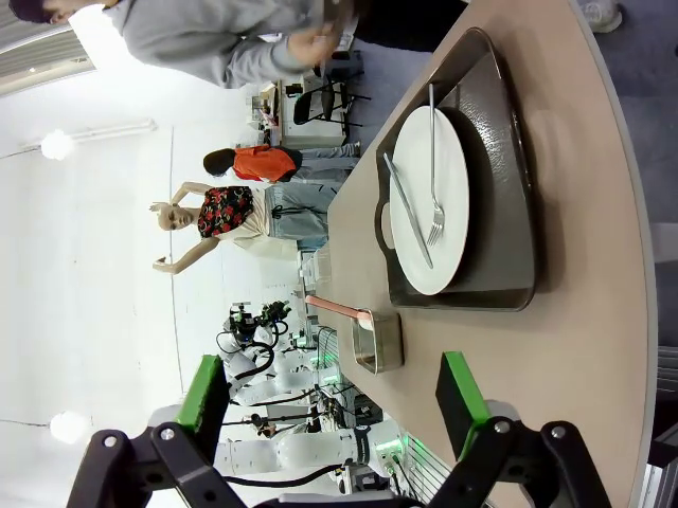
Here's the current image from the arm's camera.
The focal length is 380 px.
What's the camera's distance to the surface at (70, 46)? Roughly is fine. Depth: 300 centimetres.
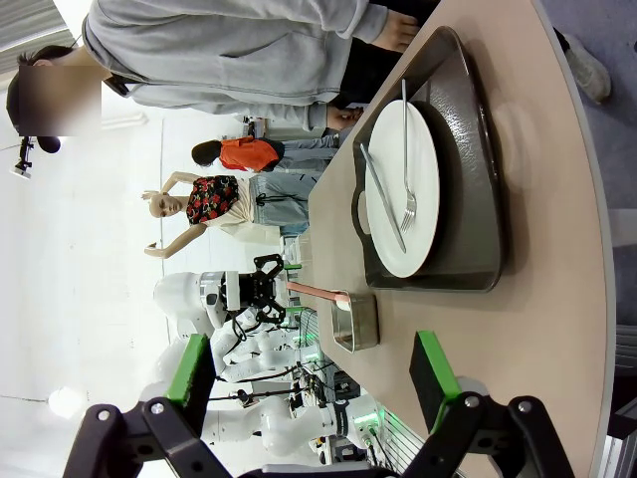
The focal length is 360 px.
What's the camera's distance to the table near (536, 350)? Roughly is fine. Depth: 28 centimetres.
